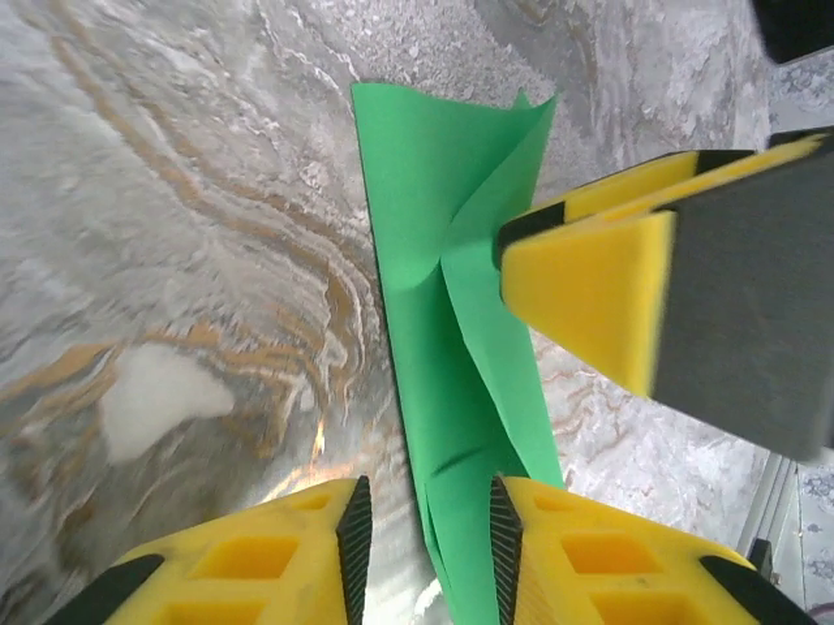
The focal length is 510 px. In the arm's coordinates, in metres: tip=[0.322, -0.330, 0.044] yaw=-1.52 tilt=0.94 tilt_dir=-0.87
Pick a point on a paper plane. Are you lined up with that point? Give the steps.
Paper plane: at (450, 327)
Going straight down, the gripper lands at: (333, 477)
Error right in the picture ≈ 0.036 m
Error up in the picture ≈ 0.034 m
Picture right, in the arm's axes = (cos(yaw), sin(yaw)) = (cos(-1.52), sin(-1.52)) = (0.051, -0.999)
Picture up, in the arm's axes = (-sin(yaw), cos(yaw)) = (0.999, 0.051)
Move = error right × picture right + error up × picture up = 0.036 × (0.051, -0.999) + 0.034 × (0.999, 0.051) = (0.036, -0.034) m
Target = tip + move = (0.322, -0.330) + (0.036, -0.034) = (0.358, -0.364) m
Distance to move = √(0.036² + (-0.034)²) = 0.050 m
Lined up (within 0.02 m)? 0.050 ≥ 0.02, so no
